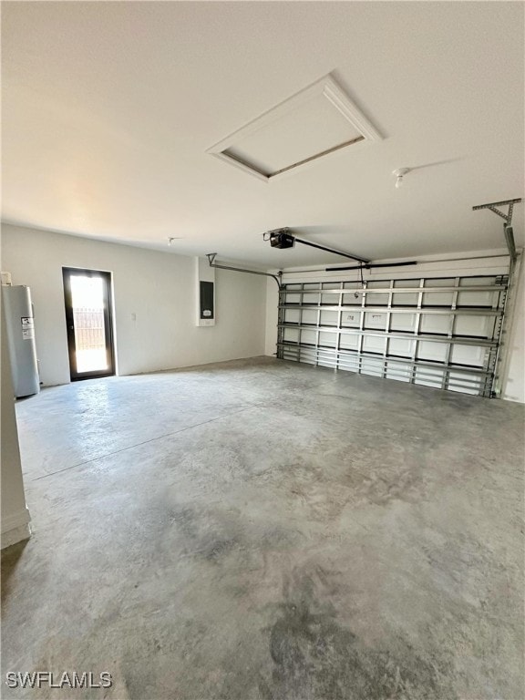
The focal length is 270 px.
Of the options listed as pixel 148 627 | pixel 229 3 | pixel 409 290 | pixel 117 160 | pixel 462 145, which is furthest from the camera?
pixel 409 290

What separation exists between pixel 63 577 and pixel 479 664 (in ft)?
6.08

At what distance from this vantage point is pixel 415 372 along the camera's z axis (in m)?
5.45

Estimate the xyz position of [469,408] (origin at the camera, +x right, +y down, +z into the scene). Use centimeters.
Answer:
(307, 87, 407)

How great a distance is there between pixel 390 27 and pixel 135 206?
275 cm

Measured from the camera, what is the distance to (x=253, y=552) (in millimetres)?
1528

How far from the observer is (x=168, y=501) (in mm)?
1921

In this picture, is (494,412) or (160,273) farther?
(160,273)

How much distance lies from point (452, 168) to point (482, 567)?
8.41 ft

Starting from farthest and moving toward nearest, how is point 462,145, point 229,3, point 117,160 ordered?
point 117,160 > point 462,145 > point 229,3

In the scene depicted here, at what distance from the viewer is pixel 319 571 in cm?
143

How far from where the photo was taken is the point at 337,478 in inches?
88.0

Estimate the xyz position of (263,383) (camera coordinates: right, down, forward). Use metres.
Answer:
(0.03, 0.62, 5.13)

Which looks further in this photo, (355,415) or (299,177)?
(355,415)

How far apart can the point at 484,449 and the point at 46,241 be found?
640cm

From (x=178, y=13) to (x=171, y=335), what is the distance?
17.6 ft

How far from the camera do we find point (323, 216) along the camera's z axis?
128 inches

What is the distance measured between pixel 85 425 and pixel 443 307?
591 cm

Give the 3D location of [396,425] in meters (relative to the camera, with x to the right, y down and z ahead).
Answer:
(1.65, 0.92, 3.37)

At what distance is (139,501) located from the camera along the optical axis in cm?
191

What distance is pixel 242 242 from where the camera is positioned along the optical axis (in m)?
4.75

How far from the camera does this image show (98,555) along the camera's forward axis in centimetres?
149

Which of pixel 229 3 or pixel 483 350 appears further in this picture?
pixel 483 350
